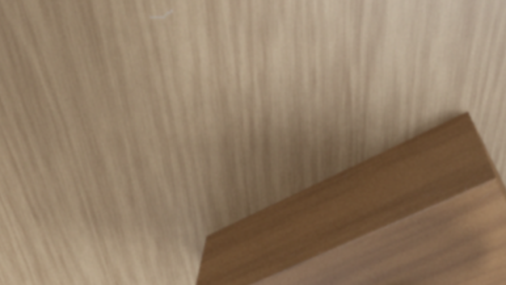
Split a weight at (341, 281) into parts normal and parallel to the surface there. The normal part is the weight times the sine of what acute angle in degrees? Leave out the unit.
90

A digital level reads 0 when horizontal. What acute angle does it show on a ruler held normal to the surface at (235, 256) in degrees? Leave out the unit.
0

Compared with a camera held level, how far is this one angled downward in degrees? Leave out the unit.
58

